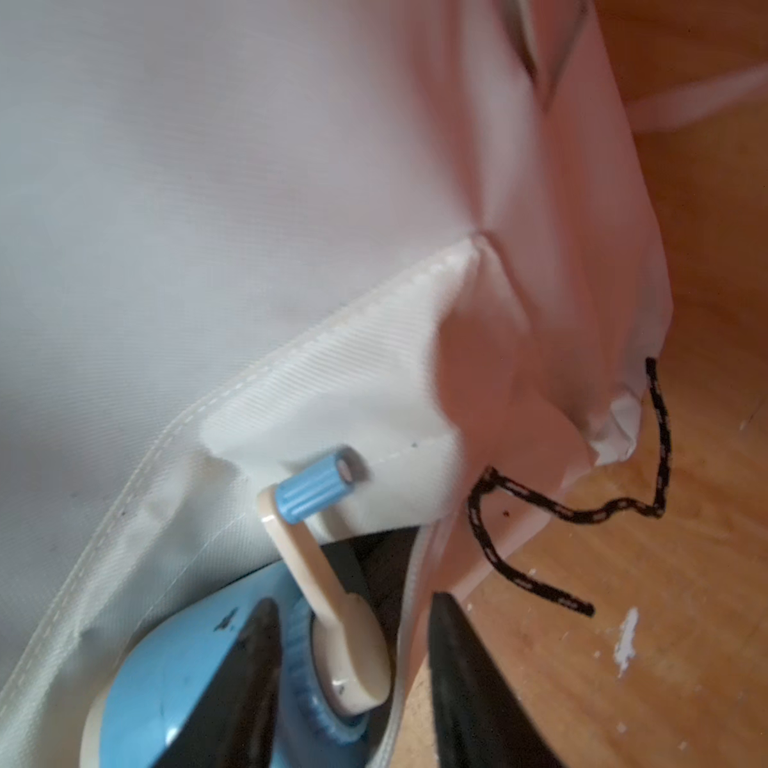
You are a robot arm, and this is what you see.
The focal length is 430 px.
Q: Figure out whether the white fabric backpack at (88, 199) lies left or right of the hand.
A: Left
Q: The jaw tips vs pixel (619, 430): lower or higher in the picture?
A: Lower
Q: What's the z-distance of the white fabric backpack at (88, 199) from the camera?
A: 2.7 in
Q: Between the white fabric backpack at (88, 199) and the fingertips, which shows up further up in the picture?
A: The white fabric backpack at (88, 199)
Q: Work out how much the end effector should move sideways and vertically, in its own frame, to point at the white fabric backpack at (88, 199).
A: Left 1.7 in, up 3.2 in
